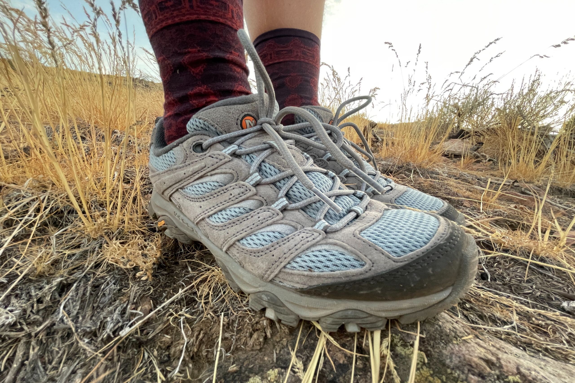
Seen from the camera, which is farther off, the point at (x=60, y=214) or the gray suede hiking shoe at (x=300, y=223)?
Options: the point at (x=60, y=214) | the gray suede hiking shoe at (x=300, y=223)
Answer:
the point at (x=60, y=214)
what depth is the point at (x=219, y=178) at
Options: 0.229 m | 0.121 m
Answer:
0.229 m
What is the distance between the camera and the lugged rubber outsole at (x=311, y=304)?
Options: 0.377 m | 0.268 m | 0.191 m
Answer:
0.191 m
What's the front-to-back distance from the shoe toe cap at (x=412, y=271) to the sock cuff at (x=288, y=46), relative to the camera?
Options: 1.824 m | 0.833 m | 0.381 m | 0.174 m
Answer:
0.174 m
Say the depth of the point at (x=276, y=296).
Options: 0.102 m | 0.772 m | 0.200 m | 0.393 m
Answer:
0.200 m
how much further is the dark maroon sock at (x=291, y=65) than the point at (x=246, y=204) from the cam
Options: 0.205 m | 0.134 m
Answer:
0.134 m
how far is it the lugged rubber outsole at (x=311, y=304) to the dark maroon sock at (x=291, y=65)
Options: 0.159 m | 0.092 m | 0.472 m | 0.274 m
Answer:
0.274 m
